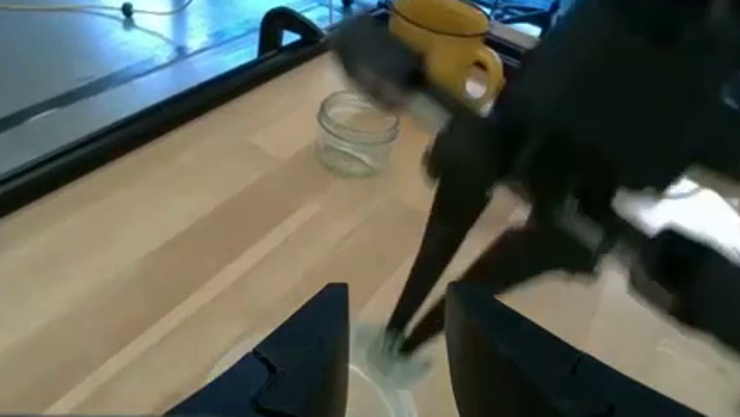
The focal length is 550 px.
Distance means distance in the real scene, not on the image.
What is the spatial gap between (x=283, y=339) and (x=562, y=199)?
149 millimetres

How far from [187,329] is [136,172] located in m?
0.161

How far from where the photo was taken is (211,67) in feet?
7.704

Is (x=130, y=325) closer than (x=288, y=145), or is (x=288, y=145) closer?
(x=130, y=325)

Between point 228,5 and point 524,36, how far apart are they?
2402mm

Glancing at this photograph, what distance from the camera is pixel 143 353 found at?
12.61 inches

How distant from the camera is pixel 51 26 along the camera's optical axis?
232.9cm

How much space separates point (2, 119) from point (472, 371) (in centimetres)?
216.2

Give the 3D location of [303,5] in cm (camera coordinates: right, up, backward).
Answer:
(-37.1, 111.6, -302.3)

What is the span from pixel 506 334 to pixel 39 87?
232.3 cm

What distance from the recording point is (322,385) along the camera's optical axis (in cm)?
6.7

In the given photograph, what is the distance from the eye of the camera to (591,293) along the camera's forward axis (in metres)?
0.449

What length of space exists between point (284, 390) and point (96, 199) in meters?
0.395

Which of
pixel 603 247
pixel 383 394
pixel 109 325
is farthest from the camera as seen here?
pixel 109 325

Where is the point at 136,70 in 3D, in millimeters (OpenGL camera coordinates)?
(-963, 567, -2209)

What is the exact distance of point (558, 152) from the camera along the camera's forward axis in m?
0.194

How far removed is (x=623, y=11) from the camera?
0.178 m

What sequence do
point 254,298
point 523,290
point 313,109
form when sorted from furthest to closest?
point 313,109 → point 523,290 → point 254,298

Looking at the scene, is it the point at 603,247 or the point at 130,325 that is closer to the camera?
the point at 603,247

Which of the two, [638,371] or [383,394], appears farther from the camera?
[638,371]

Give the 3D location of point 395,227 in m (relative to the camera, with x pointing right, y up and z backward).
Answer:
(0.020, -0.016, -0.456)

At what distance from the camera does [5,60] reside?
2062 millimetres

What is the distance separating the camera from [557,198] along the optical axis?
201mm
